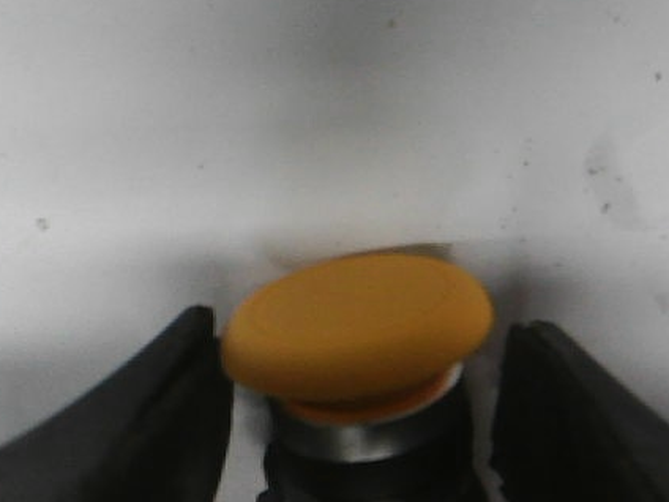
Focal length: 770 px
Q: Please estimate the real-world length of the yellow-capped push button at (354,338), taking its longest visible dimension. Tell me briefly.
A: Approximately 3.8 cm.
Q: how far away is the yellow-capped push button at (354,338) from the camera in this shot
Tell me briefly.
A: 9.9 cm from the camera.
